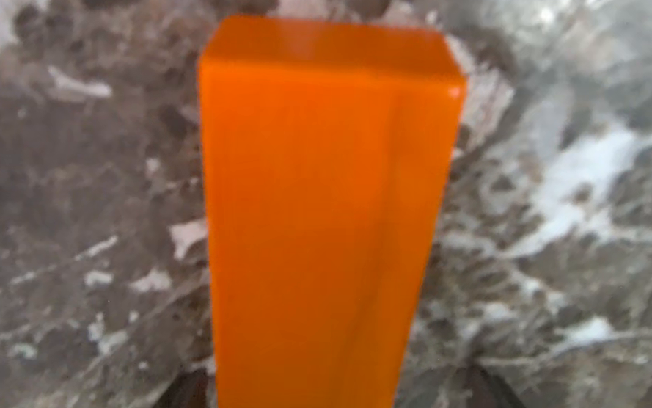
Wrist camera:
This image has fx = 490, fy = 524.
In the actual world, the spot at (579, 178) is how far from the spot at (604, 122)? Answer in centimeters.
1.0 centimeters

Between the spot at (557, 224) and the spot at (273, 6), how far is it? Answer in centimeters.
5.6 centimeters

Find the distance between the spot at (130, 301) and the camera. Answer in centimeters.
9.5 centimeters

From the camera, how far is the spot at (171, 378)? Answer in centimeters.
10.8 centimeters

